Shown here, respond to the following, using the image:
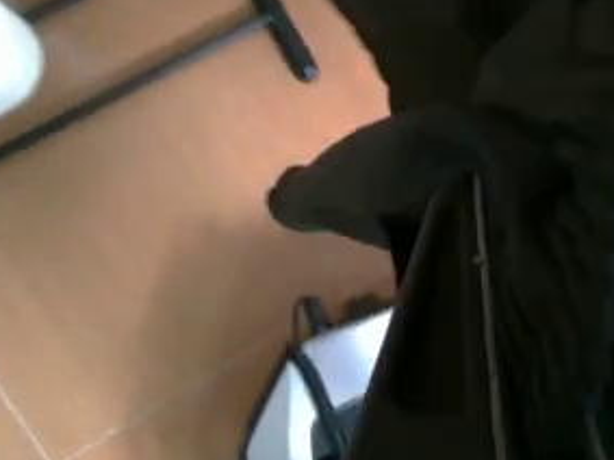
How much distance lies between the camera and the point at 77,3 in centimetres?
121.3

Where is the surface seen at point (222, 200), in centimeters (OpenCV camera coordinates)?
(-13.1, -4.9, 123.5)

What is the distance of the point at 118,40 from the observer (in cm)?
121.6

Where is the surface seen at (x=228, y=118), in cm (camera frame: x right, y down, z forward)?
(-12.1, -18.6, 123.4)

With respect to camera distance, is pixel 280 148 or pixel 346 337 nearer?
pixel 346 337

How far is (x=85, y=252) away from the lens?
122.6cm

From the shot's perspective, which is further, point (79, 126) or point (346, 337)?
point (79, 126)

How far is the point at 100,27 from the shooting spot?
1.215 metres

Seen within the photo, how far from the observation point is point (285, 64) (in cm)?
123.6

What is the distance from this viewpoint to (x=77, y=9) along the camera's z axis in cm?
121.4

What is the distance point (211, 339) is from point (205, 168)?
28.4 cm

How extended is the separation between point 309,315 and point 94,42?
0.554 meters

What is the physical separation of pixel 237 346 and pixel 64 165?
0.396m

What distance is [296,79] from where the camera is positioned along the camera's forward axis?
1.238m

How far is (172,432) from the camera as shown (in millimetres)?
1234

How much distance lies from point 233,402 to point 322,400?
1.016ft

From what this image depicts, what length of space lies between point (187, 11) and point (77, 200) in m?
0.352

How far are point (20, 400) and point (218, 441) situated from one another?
1.010 ft

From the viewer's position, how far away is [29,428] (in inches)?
48.21

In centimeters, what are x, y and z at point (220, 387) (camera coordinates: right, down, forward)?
(-13.6, 26.2, 123.8)
